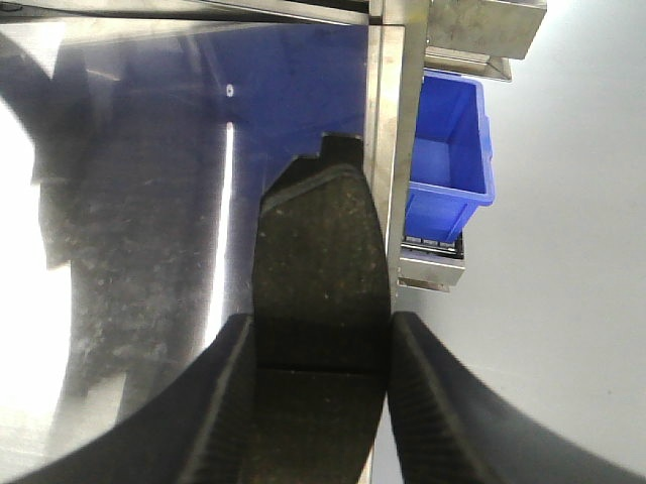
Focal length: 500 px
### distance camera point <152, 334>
35.7 cm

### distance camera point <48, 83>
51.0 cm

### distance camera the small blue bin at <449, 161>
125.8 cm

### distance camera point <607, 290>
119.2 cm

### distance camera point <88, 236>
38.5 cm

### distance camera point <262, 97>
47.7 cm

